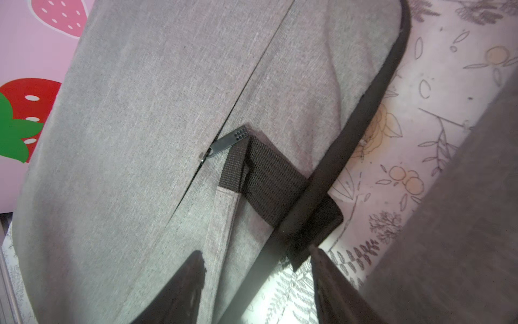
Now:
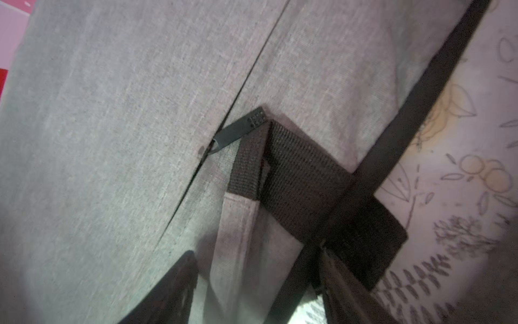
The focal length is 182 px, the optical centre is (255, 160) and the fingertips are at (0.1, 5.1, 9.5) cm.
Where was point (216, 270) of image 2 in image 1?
[208, 242]
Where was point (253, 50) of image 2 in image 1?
[239, 85]
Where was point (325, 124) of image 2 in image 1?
[287, 140]
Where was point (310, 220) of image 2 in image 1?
[277, 210]
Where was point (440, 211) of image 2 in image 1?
[374, 207]
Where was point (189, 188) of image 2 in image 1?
[192, 182]
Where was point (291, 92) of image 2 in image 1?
[267, 115]
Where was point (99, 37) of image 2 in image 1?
[130, 66]
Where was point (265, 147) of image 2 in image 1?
[245, 155]
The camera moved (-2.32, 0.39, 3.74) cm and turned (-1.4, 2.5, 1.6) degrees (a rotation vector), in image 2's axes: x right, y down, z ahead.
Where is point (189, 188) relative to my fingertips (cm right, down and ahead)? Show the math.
Match in image 1: (192, 182)
Lens distortion: small
With the camera's turn undone = (192, 182) rotated by (1.4, -2.5, -1.6) degrees = (184, 180)
Parallax in y = 180 - 188 = -8 px, too small to triangulate
Depth by eye ≈ 10.1 cm
Right of the camera ≈ -3.7 cm
Down from the camera ≈ 1.4 cm
From the fingertips = (right, down, depth) - fingertips = (-3.7, 1.4, 10.1) - (0.1, 5.1, 9.5) = (-3.8, -3.7, 0.6) cm
Between the fingers? no
